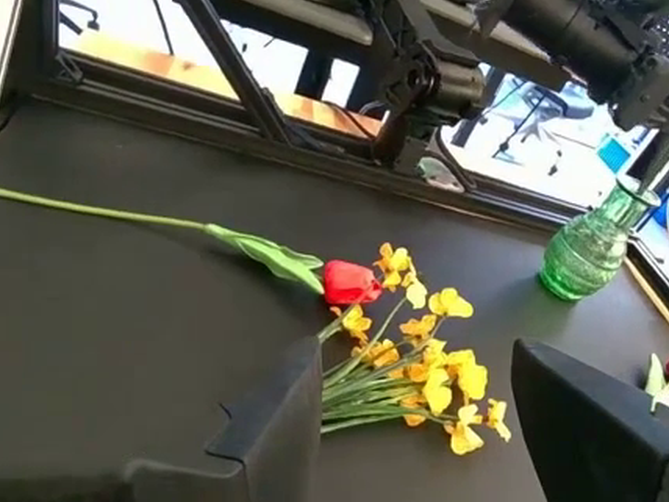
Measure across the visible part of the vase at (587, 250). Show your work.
True size: about 13.6 cm
Edge pixels: (557, 295), (635, 181)
Apparent size = sqrt((635 - 557)^2 + (295 - 181)^2) = 138 px
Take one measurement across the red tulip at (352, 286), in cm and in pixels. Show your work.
True size: about 3.0 cm
Edge pixels: (352, 263), (352, 302)
Apparent size = 302 - 263 = 39 px
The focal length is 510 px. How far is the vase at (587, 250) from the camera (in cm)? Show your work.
Depth = focal length * true size / apparent size = 510 * 13.6 / 138 = 50.3 cm
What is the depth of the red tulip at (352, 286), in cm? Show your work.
Depth = focal length * true size / apparent size = 510 * 3.0 / 39 = 39.2 cm
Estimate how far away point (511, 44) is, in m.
0.870
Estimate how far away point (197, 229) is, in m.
0.405
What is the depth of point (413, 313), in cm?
43.1
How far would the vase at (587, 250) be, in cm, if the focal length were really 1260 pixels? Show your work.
Depth = focal length * true size / apparent size = 1260 * 13.6 / 138 = 124.2 cm
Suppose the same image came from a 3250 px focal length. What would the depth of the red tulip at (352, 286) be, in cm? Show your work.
Depth = focal length * true size / apparent size = 3250 * 3.0 / 39 = 250.0 cm
